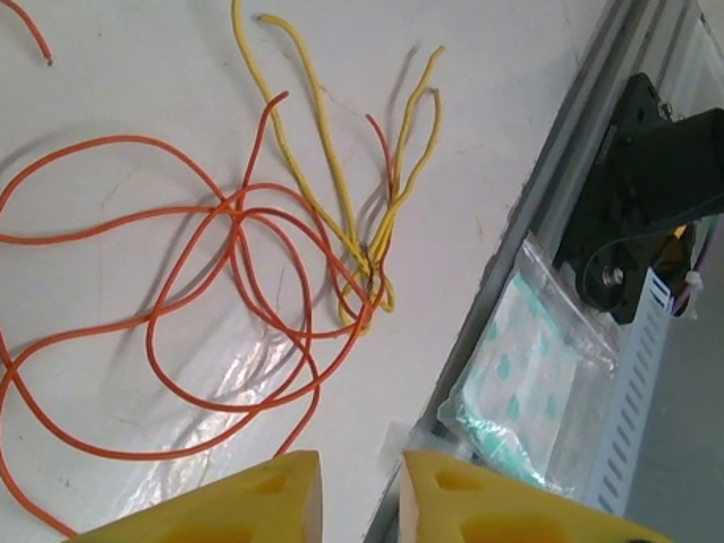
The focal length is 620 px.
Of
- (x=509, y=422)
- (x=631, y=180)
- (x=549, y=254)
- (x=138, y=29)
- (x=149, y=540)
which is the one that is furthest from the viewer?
(x=631, y=180)

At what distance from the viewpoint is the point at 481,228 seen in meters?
0.303

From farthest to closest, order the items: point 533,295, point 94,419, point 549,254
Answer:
point 549,254
point 533,295
point 94,419

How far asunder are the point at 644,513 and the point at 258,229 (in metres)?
0.287

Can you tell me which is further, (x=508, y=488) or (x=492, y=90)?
(x=492, y=90)

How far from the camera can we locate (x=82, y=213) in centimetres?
17.8

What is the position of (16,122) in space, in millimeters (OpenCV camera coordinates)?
(-97, -42, 170)

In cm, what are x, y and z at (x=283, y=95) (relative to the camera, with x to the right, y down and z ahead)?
(-2.9, -6.6, 23.1)

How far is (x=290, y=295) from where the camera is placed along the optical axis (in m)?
0.222

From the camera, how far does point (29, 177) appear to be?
17.0 centimetres

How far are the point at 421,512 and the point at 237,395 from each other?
0.138m

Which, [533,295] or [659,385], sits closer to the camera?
[533,295]

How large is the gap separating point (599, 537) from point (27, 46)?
0.617 feet

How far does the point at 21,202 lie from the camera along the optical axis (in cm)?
16.7

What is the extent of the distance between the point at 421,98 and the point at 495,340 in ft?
0.386

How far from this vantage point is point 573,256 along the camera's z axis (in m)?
0.353

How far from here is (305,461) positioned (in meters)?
0.086

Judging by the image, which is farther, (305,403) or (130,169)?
(305,403)

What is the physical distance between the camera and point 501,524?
0.071 metres

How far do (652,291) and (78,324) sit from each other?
0.366 m

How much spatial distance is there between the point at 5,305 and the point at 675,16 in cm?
58.9

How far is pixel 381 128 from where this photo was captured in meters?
0.269

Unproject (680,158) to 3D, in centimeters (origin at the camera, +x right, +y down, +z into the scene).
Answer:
(18.4, -6.5, 35.8)
